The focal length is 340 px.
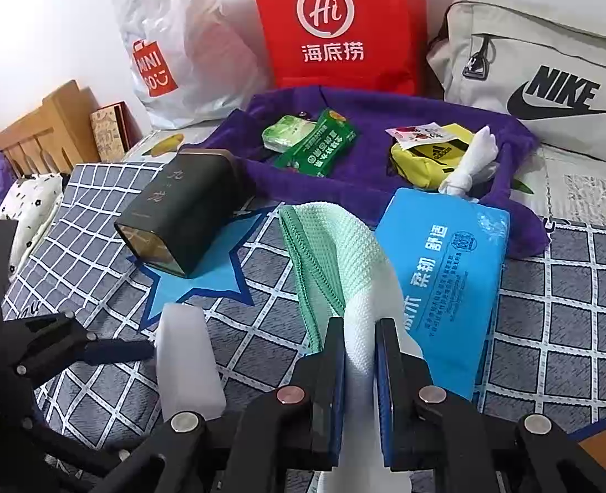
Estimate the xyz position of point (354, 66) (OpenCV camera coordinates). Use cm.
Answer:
(6.4, -25.2, 42.8)

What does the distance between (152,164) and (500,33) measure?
49.5cm

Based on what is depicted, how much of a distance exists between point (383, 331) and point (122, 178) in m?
0.482

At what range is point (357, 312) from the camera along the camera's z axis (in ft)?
0.353

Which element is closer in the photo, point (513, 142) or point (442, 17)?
point (513, 142)

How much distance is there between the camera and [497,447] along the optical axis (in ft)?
0.184

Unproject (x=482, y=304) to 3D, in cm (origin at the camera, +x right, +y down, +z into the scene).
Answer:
(9.6, 3.2, 16.4)

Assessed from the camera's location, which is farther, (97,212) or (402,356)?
(97,212)

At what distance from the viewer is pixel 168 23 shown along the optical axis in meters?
0.396

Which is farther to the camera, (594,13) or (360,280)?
(594,13)

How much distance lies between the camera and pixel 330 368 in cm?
8.9

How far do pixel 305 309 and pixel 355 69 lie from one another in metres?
0.402

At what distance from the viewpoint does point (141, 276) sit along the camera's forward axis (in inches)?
12.92

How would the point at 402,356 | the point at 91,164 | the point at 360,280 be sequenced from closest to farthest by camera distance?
1. the point at 402,356
2. the point at 360,280
3. the point at 91,164

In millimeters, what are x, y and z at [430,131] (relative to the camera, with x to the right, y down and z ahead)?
(129, -119, 321)

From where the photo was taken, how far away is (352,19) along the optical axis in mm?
376

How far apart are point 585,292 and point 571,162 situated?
203 millimetres

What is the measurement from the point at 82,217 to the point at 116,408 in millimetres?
328

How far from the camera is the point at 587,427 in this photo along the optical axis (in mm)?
135

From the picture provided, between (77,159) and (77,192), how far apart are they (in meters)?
0.519

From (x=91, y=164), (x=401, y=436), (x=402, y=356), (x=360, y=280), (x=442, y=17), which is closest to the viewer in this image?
(x=401, y=436)

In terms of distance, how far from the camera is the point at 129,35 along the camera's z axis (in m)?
0.423

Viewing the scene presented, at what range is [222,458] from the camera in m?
0.066
